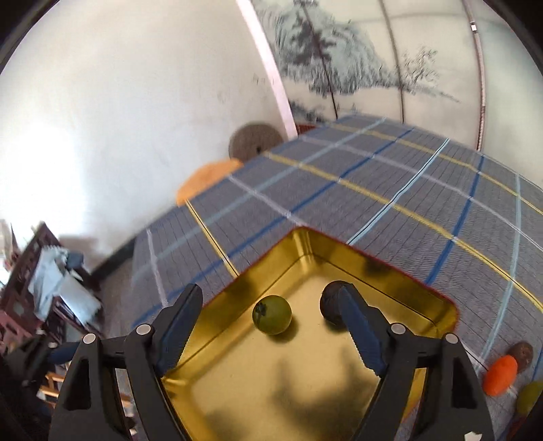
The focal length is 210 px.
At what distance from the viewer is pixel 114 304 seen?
1.24 m

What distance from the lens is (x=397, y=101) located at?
759 mm

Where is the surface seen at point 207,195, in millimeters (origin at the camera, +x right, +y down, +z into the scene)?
(-134, -74, 424)

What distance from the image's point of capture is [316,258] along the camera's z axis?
22.3 centimetres

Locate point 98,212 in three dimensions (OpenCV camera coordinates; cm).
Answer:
(-134.6, -14.2, 122.1)

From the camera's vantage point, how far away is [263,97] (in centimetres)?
145.6

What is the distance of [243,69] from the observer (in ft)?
4.09

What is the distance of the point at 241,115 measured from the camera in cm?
145.6

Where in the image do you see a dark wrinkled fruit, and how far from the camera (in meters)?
[331,305], 0.158 meters

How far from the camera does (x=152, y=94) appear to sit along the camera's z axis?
1.04 meters

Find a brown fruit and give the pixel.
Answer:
(523, 353)

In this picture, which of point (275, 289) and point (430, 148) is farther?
point (430, 148)

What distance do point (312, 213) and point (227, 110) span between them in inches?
57.72

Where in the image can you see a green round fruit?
(272, 314)

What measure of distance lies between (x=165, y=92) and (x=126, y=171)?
63.4cm

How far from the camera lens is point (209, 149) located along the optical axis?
1477mm

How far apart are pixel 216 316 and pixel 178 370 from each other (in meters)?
0.08

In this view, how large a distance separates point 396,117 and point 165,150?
150.6cm

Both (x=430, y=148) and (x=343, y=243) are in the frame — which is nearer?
(x=343, y=243)

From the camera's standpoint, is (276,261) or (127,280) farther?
(127,280)
